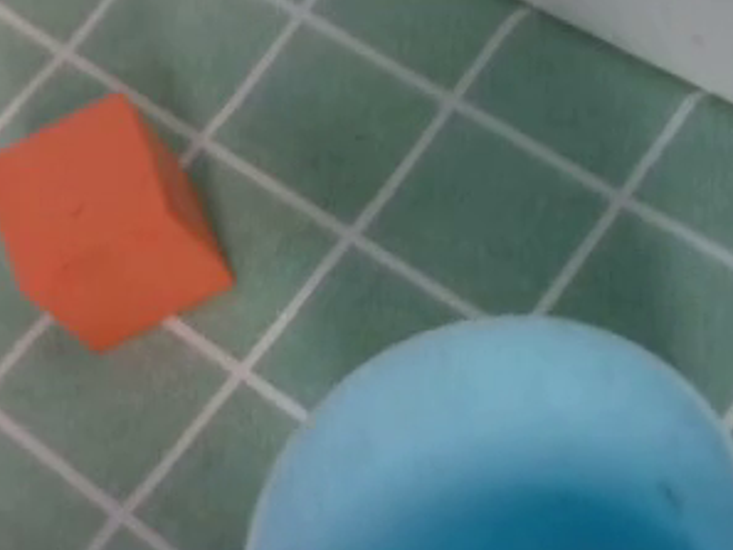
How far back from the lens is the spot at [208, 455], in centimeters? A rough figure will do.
Its depth is about 35 cm.
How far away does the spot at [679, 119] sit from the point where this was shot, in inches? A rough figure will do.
Approximately 14 in.
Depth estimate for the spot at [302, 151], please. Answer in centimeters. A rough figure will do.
The camera is 38 cm from the spot at [302, 151].
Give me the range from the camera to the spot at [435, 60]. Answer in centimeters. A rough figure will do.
39 cm.
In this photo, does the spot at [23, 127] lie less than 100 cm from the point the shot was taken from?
Yes
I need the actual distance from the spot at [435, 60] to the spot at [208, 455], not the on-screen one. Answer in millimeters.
I get 117 mm.
